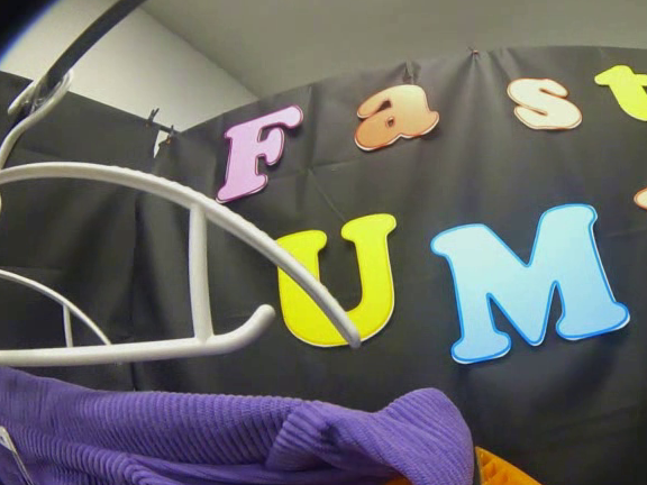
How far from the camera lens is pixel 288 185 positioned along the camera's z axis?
0.920 m

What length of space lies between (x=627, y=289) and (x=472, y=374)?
35.2 cm

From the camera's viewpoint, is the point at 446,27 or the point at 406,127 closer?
the point at 406,127

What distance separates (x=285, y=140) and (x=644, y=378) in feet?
3.515

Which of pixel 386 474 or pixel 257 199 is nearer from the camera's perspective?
pixel 386 474

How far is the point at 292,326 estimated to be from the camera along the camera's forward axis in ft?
2.483

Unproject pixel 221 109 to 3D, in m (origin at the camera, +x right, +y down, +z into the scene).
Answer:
(-0.809, -1.059, 2.373)

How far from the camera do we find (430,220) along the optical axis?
718 mm

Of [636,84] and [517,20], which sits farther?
[517,20]

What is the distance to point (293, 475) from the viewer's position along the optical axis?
0.118 meters

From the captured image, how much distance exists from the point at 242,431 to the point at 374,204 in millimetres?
708

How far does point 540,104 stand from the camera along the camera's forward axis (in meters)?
0.715

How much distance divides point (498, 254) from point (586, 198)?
23.8 centimetres

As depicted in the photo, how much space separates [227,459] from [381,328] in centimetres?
58.1

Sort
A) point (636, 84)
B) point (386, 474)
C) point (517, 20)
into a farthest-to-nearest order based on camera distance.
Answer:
point (517, 20)
point (636, 84)
point (386, 474)

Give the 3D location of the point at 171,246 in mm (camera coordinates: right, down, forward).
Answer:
(-442, -1, 965)

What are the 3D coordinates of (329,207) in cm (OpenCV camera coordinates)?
(1.2, -9.3, 84.3)

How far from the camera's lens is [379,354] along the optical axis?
2.138ft

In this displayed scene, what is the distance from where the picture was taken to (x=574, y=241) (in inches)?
22.03

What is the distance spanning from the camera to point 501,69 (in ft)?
2.680

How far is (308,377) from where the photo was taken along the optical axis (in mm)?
690

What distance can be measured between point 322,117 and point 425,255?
0.563 meters

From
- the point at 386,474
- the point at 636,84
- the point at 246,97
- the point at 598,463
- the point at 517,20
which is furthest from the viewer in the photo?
the point at 246,97
